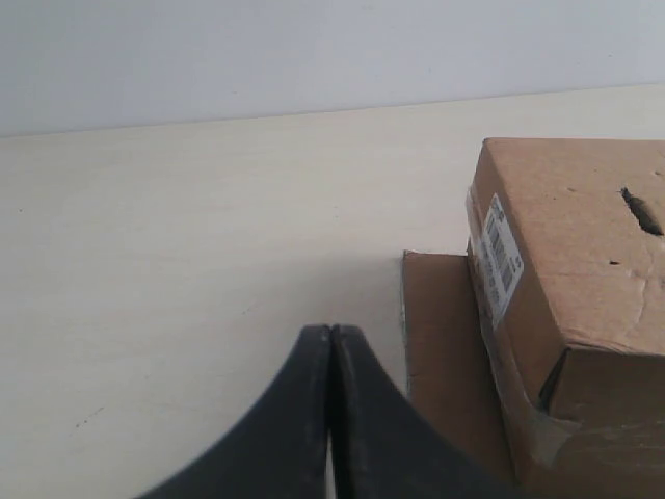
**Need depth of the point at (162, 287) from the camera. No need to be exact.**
The depth is 40 centimeters.

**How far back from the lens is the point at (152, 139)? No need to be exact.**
That's 61 centimeters.

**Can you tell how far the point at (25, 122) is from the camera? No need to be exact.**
Approximately 61 centimeters.

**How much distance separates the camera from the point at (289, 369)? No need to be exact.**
It's roughly 9 centimeters from the lens.

